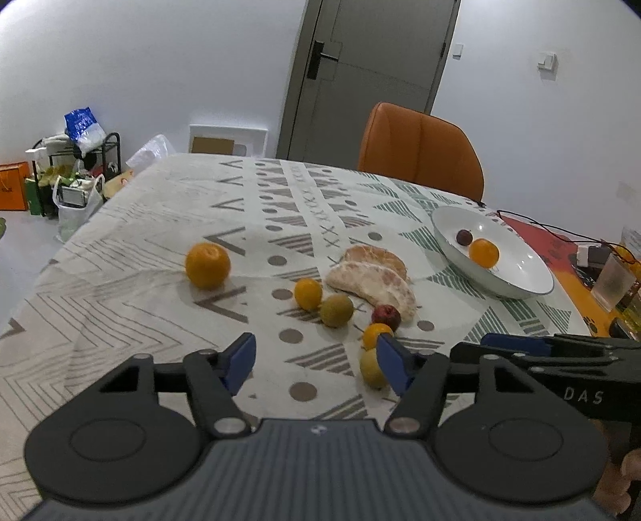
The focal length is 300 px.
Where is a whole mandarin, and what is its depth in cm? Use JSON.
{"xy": [208, 265], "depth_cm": 22.8}
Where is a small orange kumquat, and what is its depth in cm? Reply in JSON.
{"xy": [308, 293], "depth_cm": 24.3}
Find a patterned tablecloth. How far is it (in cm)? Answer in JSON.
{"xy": [160, 248], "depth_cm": 26.4}
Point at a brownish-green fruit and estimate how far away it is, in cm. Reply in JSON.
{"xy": [336, 309], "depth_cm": 23.2}
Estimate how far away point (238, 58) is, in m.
1.312
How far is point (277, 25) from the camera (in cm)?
122.4
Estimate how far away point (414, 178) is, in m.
0.891
